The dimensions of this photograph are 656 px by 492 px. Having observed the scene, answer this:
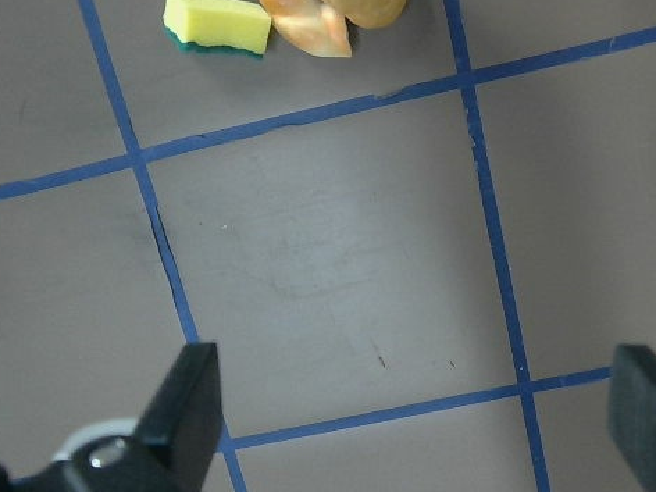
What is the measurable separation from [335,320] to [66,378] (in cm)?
21.3

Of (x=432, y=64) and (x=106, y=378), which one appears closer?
(x=432, y=64)

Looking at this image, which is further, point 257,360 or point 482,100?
point 257,360

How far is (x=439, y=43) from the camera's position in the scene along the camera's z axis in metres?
0.423

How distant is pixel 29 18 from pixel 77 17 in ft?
0.108

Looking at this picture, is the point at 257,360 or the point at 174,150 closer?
the point at 174,150

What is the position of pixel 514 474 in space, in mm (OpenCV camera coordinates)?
(142, 174, 491)

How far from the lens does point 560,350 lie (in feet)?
1.536

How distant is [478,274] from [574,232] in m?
0.074

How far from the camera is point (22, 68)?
1.475ft

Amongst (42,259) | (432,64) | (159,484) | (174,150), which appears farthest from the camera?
(42,259)

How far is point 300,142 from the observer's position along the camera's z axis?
0.450 metres

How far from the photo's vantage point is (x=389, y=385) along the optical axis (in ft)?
1.596

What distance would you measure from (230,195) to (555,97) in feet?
0.781

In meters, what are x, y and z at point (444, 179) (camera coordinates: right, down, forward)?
(0.082, -0.047, 0.448)

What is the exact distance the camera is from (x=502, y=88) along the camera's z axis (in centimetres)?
43.0

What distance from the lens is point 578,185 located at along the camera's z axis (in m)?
0.443

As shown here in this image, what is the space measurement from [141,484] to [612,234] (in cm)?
42.2

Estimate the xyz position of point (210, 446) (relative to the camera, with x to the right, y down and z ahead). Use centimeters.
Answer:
(-2.3, 4.0, 13.2)

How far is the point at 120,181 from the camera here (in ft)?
1.533

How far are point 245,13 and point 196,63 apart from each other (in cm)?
6.2

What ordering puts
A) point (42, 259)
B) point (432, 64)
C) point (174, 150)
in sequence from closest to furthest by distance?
point (432, 64), point (174, 150), point (42, 259)

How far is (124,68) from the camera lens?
0.444m
